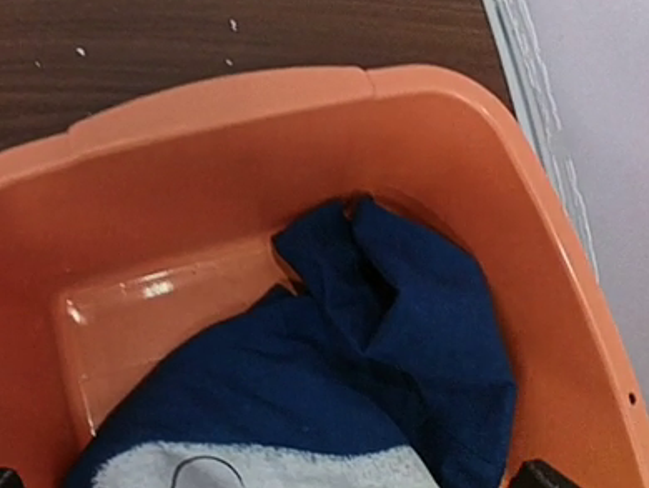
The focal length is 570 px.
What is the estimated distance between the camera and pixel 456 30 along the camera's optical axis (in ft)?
1.43

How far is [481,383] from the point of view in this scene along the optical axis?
271mm

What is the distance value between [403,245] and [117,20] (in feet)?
0.86

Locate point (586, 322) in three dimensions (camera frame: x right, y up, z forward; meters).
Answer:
(0.121, -0.037, 0.241)

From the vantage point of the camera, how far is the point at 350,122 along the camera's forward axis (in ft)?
0.87

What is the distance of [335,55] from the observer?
0.40 meters

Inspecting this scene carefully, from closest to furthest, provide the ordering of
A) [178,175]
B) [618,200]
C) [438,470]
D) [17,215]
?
[17,215]
[178,175]
[438,470]
[618,200]

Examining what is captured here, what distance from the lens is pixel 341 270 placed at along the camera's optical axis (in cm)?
29.3

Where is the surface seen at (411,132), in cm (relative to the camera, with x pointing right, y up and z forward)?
(4.5, 5.7, 28.5)

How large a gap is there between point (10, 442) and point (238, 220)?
0.17 m

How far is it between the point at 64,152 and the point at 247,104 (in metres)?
0.08

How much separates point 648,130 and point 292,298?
0.28 meters

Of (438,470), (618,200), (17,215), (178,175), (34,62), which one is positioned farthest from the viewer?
(618,200)

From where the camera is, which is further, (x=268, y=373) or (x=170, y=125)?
(x=268, y=373)

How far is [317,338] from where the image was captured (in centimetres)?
28.8

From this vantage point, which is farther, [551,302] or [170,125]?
[551,302]

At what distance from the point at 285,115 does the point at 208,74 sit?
0.15 metres

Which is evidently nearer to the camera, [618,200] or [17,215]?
[17,215]

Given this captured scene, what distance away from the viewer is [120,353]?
0.29 meters

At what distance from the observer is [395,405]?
0.932 feet

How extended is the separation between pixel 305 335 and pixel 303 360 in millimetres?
16

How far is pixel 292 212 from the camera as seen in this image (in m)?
0.32

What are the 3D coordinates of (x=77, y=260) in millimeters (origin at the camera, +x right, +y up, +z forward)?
(-127, -10, 273)
